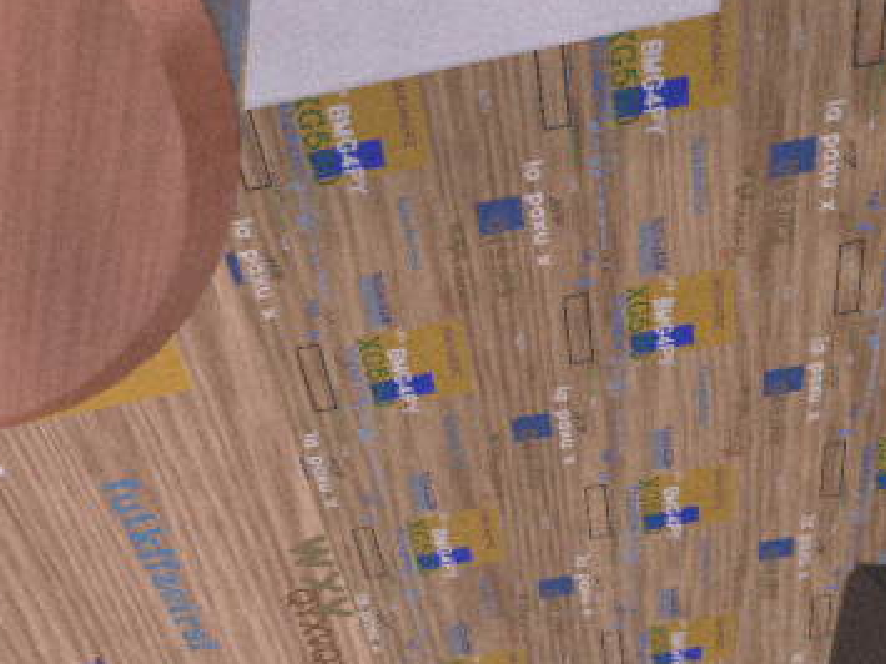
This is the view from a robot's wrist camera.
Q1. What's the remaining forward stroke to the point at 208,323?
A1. ~0.157 meters

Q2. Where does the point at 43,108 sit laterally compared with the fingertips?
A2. 0.028 meters to the left

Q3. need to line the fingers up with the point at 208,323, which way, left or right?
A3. Left

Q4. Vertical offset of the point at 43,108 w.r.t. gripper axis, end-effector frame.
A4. 0.043 meters up

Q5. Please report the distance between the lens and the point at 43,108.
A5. ~0.093 meters

